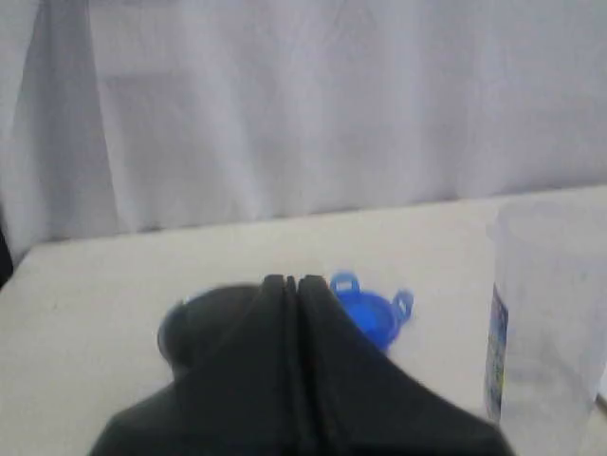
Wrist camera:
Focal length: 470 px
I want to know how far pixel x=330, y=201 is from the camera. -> I'd say 724 mm.
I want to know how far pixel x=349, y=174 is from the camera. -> I'd say 712 mm.
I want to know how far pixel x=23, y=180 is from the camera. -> I'd say 634 mm.
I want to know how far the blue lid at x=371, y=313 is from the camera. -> I'd say 489 mm.
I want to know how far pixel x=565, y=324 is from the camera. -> I'd say 293 mm.
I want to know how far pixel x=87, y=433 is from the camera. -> I'd say 372 mm.
